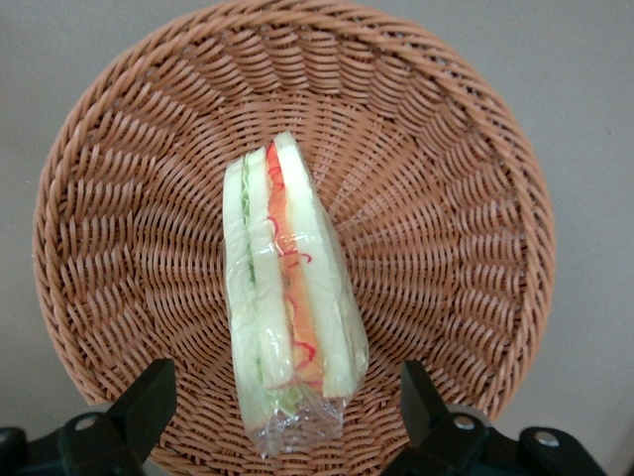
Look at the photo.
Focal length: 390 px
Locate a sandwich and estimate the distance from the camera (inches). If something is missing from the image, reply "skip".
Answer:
(288, 298), 7 inches
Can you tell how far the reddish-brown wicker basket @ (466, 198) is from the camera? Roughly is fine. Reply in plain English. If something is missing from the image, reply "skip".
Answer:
Around 9 inches.
